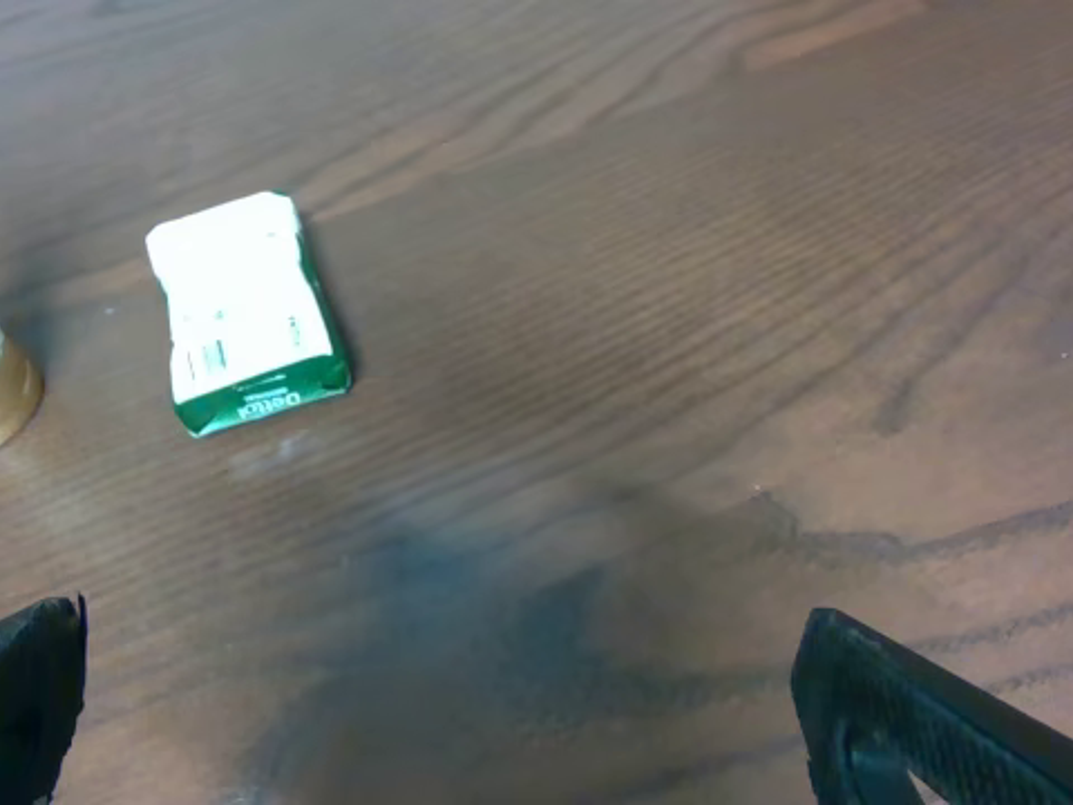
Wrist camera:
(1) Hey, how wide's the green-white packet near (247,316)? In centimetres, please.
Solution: Somewhere near 5.3 centimetres.
